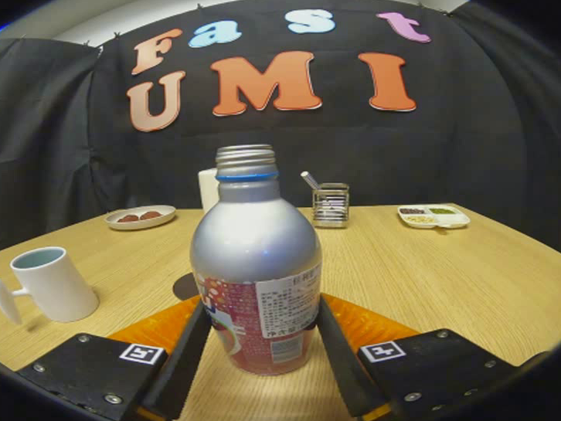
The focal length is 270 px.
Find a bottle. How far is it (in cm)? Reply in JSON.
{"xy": [256, 270], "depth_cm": 9.7}
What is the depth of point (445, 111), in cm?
53.8
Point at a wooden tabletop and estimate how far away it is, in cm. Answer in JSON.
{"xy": [450, 278], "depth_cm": 21.6}
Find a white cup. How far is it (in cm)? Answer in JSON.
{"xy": [52, 283], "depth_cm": 15.4}
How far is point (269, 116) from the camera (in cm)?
67.8
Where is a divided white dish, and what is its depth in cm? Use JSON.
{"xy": [434, 215], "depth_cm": 40.8}
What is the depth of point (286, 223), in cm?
10.5
